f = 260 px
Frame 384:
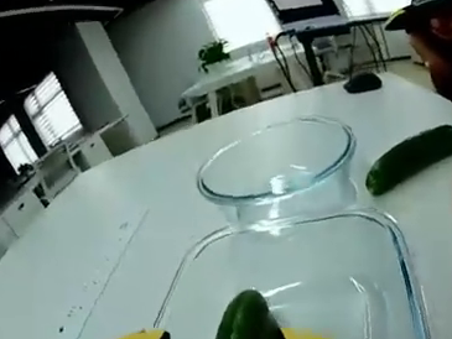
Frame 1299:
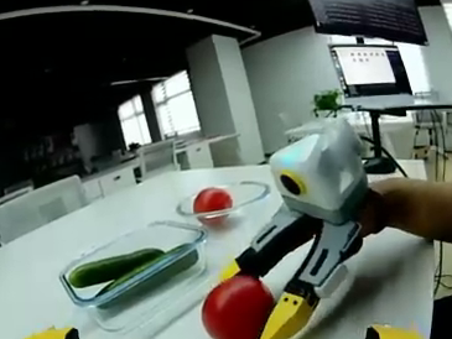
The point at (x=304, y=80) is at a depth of 4.5 m.
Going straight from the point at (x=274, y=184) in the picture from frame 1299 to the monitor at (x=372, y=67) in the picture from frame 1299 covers 0.7 m.
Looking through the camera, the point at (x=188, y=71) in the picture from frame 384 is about 4.5 m away.
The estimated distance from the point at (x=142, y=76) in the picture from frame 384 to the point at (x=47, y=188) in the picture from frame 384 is 3.2 m.
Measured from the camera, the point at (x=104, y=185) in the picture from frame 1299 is 2.4 m away.
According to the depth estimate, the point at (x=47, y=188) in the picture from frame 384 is 2.0 m from the camera.
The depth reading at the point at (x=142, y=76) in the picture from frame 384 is 4.6 m.
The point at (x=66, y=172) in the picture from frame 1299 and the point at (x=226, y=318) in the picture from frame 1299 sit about 4.0 m from each other.
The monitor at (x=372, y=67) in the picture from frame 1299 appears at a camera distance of 0.9 m.
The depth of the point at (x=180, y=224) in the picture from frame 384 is 0.3 m.
